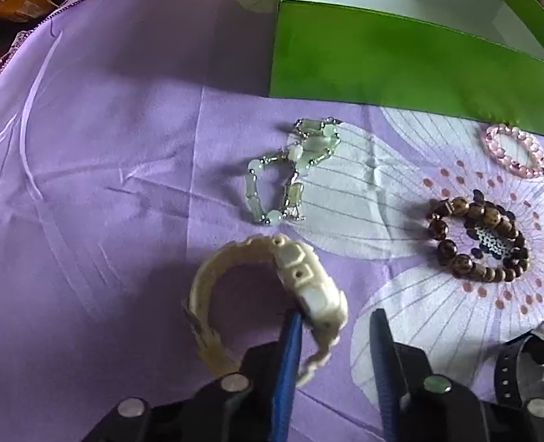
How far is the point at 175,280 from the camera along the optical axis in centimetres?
15.7

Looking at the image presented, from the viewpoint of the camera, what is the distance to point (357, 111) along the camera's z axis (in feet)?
0.709

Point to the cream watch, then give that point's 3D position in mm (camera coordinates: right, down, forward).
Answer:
[272,290], at (0, 32, 159)

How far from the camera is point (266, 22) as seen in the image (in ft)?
0.854

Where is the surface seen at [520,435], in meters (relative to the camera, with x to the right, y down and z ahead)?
(0.053, 0.049, 0.051)

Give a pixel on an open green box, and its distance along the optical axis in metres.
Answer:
(423, 60), 0.179 metres

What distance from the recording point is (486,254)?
173 mm

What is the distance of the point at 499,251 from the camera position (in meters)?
0.175

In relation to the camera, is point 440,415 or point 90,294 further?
point 90,294

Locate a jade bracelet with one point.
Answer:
(289,171)

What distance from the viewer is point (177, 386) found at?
135 millimetres

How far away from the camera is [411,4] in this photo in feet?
0.991

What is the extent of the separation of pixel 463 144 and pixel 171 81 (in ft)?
0.686

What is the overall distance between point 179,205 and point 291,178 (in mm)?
61

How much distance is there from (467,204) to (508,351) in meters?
0.089

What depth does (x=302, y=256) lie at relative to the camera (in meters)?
0.126

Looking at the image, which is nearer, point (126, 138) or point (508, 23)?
point (126, 138)

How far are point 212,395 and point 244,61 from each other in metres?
0.221

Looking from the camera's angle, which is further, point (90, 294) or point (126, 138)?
point (126, 138)

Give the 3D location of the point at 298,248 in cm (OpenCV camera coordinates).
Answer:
(1.0, 1.0, 12.9)
